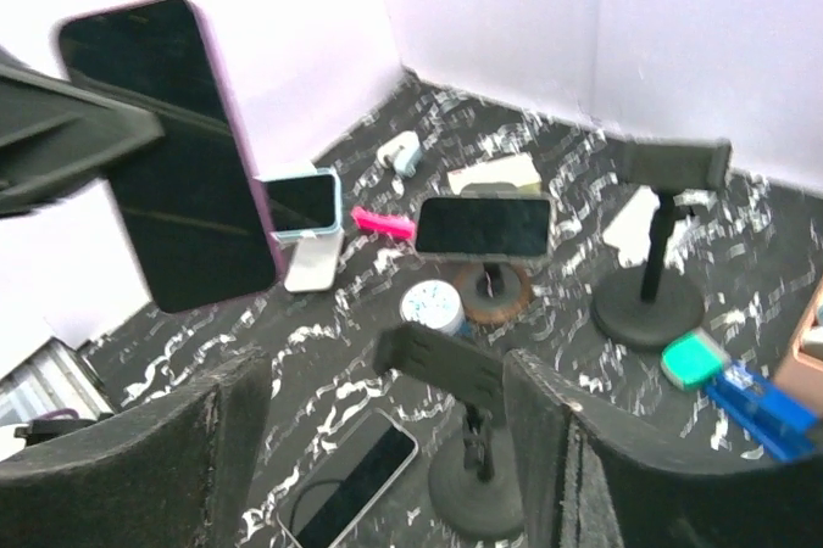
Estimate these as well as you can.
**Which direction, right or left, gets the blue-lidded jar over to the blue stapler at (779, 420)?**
right

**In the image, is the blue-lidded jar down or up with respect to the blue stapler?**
up

